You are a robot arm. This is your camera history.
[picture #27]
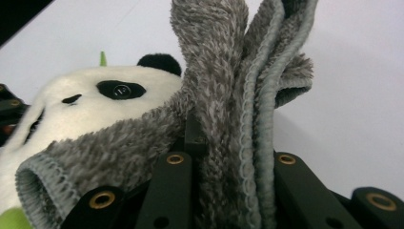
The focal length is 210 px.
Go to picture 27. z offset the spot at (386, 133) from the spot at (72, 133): 40 mm.
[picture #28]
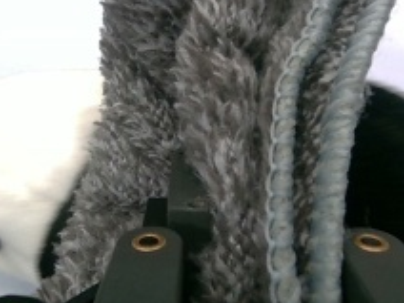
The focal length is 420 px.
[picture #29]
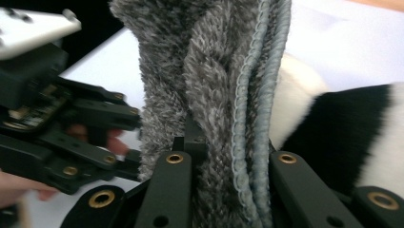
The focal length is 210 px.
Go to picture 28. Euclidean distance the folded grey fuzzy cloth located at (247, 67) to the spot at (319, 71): 14 mm.
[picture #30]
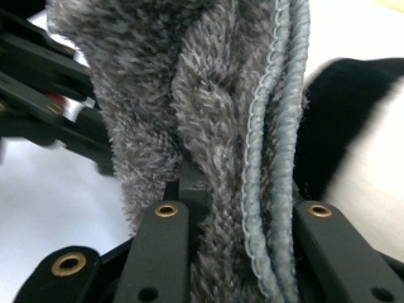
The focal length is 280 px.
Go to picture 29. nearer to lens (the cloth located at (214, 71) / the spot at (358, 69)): The cloth located at (214, 71).
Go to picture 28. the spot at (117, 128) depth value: 122 mm.
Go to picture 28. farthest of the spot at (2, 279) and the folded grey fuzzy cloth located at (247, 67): The spot at (2, 279).
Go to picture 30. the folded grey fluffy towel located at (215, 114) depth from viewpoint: 78 mm.
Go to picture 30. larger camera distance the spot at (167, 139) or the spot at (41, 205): The spot at (41, 205).
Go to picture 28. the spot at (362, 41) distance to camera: 77 mm.
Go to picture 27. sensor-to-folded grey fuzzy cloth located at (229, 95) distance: 80 mm.
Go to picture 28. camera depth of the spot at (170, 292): 61 mm.
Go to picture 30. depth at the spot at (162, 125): 98 mm.
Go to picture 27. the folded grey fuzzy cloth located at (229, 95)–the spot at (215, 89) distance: 6 mm.
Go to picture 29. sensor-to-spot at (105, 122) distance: 167 mm.
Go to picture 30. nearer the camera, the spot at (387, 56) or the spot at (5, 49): The spot at (5, 49).
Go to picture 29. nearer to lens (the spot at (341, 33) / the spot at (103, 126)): The spot at (103, 126).
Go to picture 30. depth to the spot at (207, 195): 78 mm.
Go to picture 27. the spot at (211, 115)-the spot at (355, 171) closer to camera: The spot at (211, 115).
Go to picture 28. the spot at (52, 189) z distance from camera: 166 mm.
